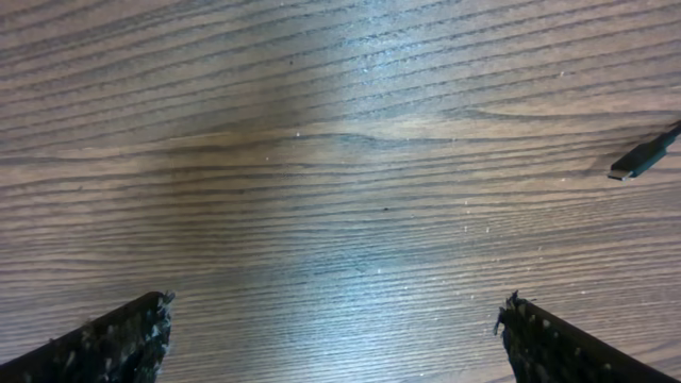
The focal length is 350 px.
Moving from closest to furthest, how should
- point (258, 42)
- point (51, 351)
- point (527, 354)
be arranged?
point (51, 351), point (527, 354), point (258, 42)

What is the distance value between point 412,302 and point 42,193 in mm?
203

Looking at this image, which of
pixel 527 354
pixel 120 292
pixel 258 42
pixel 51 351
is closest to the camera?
pixel 51 351

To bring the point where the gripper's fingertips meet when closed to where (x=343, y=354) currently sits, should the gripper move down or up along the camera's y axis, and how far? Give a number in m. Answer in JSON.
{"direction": "down", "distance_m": 0.065}

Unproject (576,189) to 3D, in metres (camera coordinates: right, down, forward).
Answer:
(0.130, -0.002, 0.191)

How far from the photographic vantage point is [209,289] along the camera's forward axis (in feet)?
0.62

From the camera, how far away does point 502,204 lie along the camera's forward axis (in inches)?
7.47

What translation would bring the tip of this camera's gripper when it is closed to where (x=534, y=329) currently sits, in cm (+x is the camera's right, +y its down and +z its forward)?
(4.8, -0.1, -1.3)

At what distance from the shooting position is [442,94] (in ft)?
0.56

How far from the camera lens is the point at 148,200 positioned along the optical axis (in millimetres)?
174

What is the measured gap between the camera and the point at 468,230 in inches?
7.58

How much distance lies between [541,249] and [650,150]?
7.4cm

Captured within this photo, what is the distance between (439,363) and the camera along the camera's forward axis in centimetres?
21.7

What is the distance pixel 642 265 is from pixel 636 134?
8.3 centimetres

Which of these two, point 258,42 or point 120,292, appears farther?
point 120,292

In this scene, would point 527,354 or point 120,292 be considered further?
point 120,292

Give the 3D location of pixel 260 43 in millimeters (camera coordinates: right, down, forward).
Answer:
(-38, -69, 158)

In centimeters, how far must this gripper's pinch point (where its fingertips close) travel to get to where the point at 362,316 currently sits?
11.5

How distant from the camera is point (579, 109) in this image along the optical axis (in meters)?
0.18

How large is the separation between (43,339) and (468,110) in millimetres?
262

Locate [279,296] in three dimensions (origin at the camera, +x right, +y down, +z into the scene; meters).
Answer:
(-0.035, 0.058, 0.195)

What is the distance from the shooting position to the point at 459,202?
187mm

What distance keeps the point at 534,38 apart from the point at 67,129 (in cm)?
22.8

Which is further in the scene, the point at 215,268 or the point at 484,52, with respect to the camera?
the point at 215,268

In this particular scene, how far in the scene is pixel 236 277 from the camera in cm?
18.9

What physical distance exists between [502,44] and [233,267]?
0.18 m

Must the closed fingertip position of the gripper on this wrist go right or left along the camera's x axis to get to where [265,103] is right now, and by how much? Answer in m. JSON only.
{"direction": "left", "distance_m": 0.036}
